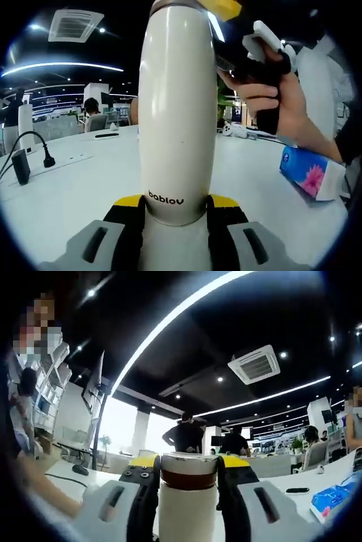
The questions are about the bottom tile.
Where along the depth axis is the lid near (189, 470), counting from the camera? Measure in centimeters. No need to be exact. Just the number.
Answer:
9
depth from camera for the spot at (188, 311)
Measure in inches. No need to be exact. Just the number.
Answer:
63
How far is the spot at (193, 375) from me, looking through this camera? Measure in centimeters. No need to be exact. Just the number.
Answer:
315
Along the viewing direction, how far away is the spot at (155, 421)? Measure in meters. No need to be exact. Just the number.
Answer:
5.37
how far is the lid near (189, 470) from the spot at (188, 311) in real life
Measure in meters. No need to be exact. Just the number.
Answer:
2.21
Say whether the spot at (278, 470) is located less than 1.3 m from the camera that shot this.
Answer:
yep
